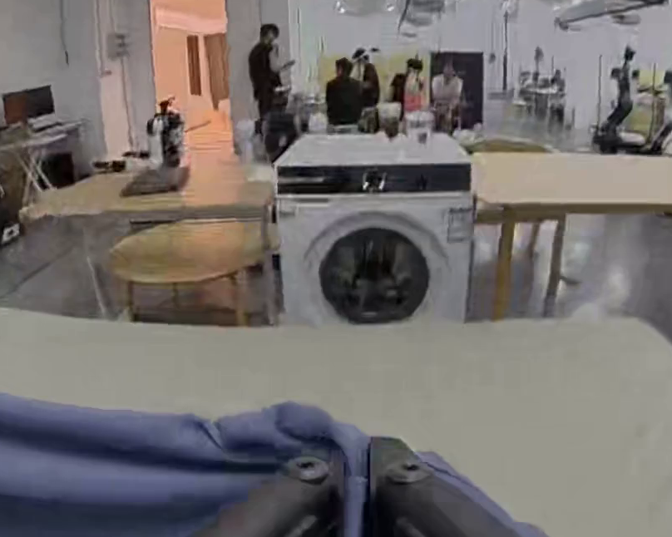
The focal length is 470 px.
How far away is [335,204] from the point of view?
136.2 centimetres

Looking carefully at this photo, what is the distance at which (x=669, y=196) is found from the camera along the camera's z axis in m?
1.309

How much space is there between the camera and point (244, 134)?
2.732m

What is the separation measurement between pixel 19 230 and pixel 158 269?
2.699m

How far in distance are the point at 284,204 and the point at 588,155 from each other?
143.4cm

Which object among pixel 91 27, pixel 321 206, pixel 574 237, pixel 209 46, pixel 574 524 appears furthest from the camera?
pixel 209 46

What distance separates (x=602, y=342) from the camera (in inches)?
35.15

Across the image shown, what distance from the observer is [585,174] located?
158.6cm

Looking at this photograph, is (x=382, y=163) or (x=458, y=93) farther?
(x=458, y=93)

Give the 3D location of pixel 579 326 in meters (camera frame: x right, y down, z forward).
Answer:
(0.542, 0.136, 0.964)

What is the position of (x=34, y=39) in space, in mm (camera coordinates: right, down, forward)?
(-3819, -2783, 4681)

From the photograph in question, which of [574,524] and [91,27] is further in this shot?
[91,27]

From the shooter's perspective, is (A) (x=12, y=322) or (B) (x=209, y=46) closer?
(A) (x=12, y=322)

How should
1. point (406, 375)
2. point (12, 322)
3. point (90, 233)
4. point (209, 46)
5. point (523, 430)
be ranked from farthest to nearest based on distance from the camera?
point (209, 46), point (90, 233), point (12, 322), point (406, 375), point (523, 430)

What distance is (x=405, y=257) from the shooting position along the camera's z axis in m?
1.463

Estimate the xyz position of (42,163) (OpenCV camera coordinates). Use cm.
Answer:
(-318.0, -107.9, 438.9)

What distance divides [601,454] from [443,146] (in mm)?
1101

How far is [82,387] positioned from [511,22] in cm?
739.1

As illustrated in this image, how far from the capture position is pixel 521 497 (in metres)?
0.572

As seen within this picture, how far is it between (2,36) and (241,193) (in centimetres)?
510.0

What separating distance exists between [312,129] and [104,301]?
152.9cm

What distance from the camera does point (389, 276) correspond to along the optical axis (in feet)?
4.934

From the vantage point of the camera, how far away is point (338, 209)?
1367mm
